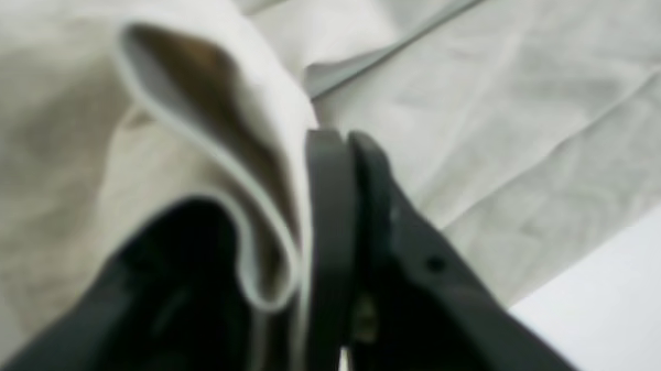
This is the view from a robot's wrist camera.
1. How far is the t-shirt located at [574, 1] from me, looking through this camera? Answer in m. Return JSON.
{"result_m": 0.21}
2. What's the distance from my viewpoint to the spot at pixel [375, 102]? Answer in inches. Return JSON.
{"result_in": 8}
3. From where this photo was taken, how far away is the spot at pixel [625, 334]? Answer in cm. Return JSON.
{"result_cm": 21}
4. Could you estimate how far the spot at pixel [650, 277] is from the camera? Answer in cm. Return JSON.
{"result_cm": 22}
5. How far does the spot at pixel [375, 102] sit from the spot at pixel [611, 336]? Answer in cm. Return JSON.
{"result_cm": 12}
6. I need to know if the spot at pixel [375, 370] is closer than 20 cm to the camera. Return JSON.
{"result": true}
